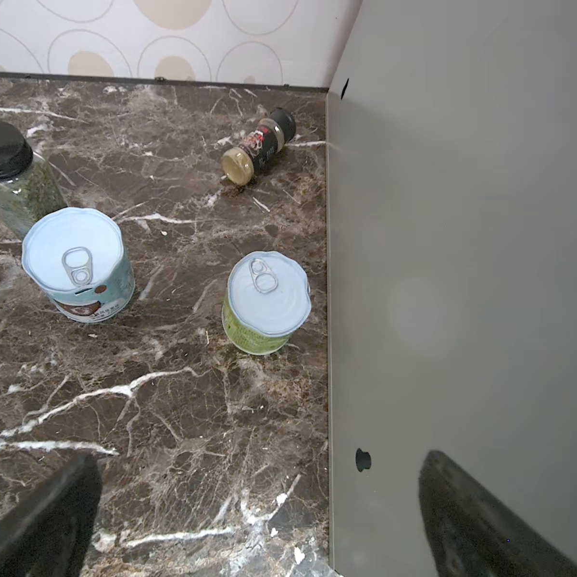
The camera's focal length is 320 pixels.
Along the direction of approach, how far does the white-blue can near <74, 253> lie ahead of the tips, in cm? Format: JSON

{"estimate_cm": 18.5}

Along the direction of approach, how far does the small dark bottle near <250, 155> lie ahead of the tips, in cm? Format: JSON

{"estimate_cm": 33.3}

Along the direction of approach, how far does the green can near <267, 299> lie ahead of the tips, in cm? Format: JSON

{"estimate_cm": 18.1}

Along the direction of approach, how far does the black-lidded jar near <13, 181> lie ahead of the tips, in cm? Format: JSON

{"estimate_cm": 19.3}

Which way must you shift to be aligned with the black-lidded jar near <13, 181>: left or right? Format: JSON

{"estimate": "left"}

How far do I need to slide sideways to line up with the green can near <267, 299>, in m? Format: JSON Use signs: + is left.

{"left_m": -0.011}

